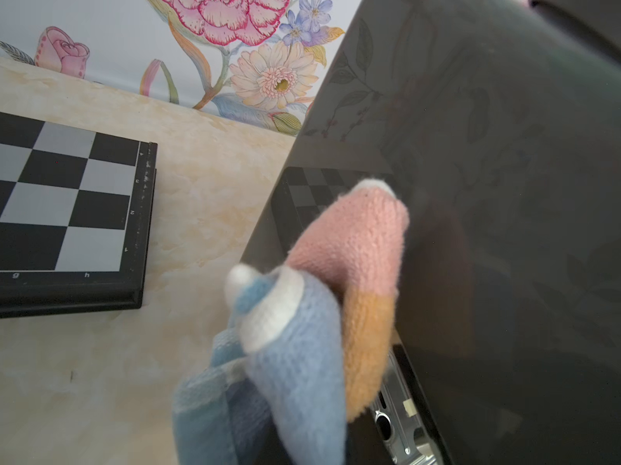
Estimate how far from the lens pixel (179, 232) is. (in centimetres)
about 28.6cm

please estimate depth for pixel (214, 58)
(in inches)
about 15.0in

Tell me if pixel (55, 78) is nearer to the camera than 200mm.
no

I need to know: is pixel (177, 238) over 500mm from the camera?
no

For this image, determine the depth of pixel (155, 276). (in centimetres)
about 25.3cm

